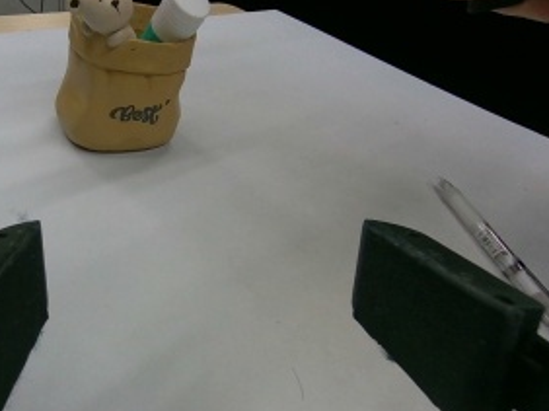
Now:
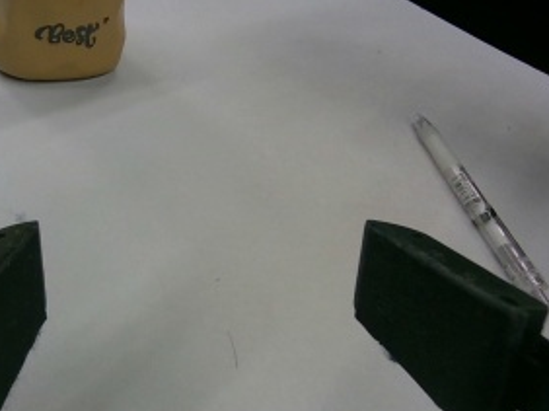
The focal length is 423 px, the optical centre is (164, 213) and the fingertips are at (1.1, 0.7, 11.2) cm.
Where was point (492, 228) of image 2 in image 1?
[523, 278]
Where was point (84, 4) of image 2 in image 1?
[152, 90]
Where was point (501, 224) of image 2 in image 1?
[530, 275]
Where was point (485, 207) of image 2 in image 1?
[513, 259]
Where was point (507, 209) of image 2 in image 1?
[535, 262]
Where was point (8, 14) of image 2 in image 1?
[89, 98]
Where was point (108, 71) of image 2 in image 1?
[164, 142]
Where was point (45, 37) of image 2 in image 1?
[118, 117]
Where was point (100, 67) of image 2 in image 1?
[159, 139]
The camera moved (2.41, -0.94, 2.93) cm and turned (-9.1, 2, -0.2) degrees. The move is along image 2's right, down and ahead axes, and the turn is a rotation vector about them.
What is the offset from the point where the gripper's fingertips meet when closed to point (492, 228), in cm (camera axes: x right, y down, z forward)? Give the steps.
In image 1: (523, 278)
Lens distortion: small
Without the rotation = (523, 278) rotated by (9.1, -2, 0.2) degrees = (494, 211)
Disparity in y = 211 − 228 = -17 px
Pixels from centre = 211 − 213 = -2 px
Depth = (focal length × move down − pixels from centre × move ahead) ÷ disparity = (423 × (-0.94) − (-2) × 2.93) ÷ (-17) = (-397.62 − (-5.86)) ÷ (-17) = -391.76 ÷ (-17) = 23.0 cm
Right of the camera ≈ 18.0 cm
Down from the camera ≈ 0.8 cm
Offset = (right, down, depth) − fingertips = (18.0, 0.8, 23.0) − (1.1, 0.7, 11.2) = (16.9, 0.1, 11.8) cm
Is that point where the fingertips would close? no
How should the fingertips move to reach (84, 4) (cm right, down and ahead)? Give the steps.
In image 1: (152, 90)
Lens distortion: small
Without the rotation = (152, 90) rotated by (9.1, -2, 0.2) degrees = (137, 13)
Disparity in x = 137 − 84 = 53 px
Pixels from centre = 137 − 164 = -27 px
Depth = (focal length × move right − pixels from centre × move ahead) ÷ disparity = (423 × 2.41 − (-27) × 2.93) ÷ 53 = (1019.43 − (-79.11)) ÷ 53 = 1098.54 ÷ 53 = 20.7 cm
Right of the camera = (x − centre x) × depth ÷ focal length = (84 − 164) × 20.7 ÷ 423 = -3.9 cm
Down from the camera = (y − centre y) × depth ÷ focal length = (4 − 213) × 20.7 ÷ 423 = -10.2 cm
Offset = (right, down, depth) − fingertips = (-3.9, -10.2, 20.7) − (1.1, 0.7, 11.2) = (-5.0, -10.9, 9.5) cm
Is that point where the fingertips would close? no
